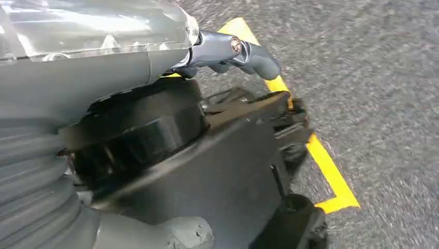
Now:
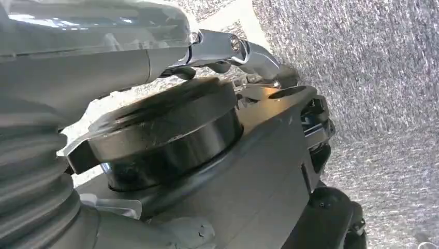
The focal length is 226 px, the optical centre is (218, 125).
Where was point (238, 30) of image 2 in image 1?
hidden
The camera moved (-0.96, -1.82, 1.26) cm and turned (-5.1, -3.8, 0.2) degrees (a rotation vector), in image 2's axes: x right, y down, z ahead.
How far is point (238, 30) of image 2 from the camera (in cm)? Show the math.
Match in image 1: hidden, so can't triangulate
Depth by eye ≈ 62.2 cm
